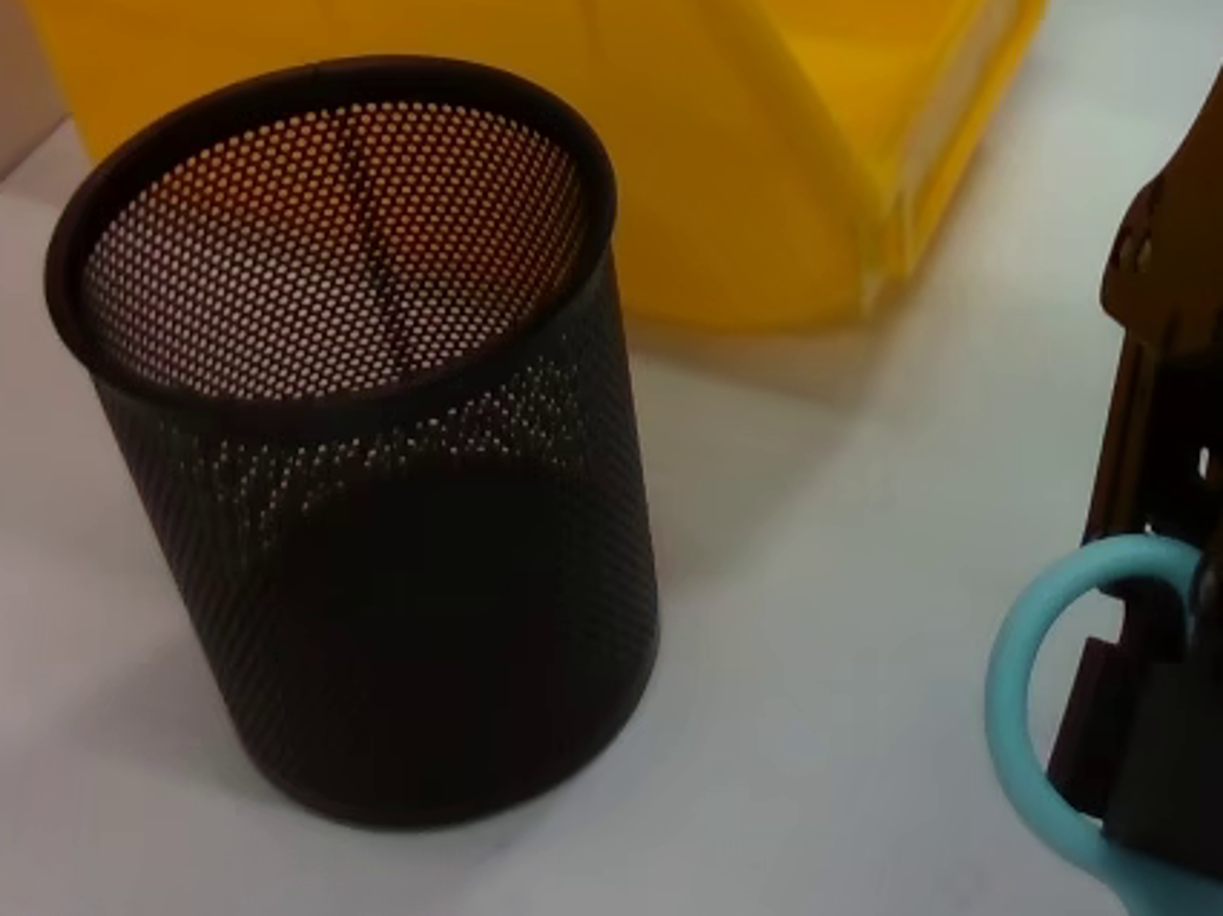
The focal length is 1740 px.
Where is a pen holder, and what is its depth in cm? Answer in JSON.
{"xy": [360, 455], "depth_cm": 24.2}
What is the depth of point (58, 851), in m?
0.301
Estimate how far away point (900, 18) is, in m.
0.453
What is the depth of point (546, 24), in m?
0.336
